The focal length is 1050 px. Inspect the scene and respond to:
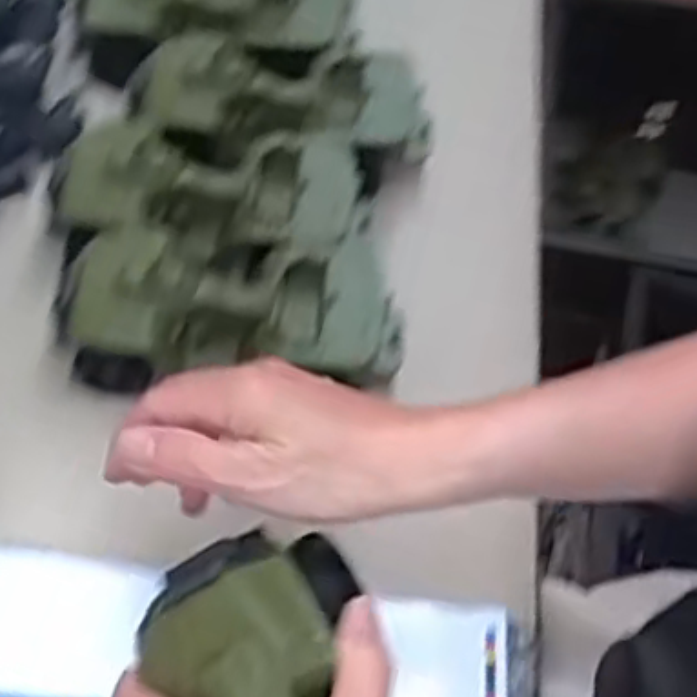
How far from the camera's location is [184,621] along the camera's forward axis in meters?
0.396

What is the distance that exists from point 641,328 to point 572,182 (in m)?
0.392

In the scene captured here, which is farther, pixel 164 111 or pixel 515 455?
pixel 164 111

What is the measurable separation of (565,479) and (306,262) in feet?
0.762

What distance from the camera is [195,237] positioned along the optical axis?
24.42 inches

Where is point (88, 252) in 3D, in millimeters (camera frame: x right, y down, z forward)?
(-148, -55, 584)

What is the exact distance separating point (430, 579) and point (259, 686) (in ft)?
0.692

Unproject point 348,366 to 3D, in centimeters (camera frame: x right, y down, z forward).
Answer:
(0.0, 0.9, 56.7)

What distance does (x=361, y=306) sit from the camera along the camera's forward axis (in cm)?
57.3

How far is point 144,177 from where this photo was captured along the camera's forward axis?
586 millimetres

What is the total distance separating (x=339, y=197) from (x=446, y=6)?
0.488 meters

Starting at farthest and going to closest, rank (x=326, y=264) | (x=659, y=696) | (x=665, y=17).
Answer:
(x=665, y=17) → (x=326, y=264) → (x=659, y=696)

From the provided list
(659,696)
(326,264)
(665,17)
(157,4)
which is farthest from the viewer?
(665,17)

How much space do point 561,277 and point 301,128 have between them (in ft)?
2.090

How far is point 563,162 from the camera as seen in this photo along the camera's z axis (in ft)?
4.870

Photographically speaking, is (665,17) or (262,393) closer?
(262,393)

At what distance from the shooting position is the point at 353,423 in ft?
1.301

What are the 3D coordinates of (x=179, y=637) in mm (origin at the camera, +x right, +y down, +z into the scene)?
(-63, 106, 394)

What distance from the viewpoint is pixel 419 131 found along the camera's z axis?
2.212 ft

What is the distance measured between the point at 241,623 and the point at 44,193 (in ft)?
1.078

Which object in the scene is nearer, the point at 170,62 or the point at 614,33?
the point at 170,62

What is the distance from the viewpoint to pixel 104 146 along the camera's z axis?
0.588 meters

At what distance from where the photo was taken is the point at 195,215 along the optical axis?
0.615 m
